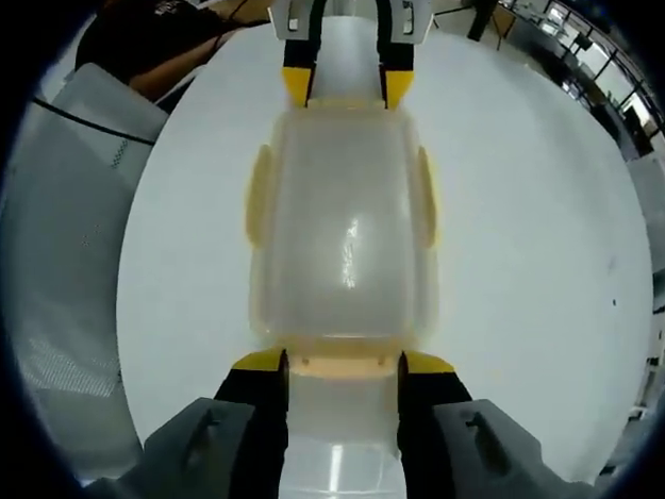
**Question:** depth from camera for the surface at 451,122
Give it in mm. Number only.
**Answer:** 161

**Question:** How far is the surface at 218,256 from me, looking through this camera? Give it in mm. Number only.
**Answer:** 138

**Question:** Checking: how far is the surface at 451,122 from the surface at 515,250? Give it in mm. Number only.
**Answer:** 125

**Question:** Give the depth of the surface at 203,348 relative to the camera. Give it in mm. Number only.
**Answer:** 124

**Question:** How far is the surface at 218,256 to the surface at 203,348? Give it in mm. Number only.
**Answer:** 64

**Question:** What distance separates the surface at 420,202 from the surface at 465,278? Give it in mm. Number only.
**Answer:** 59

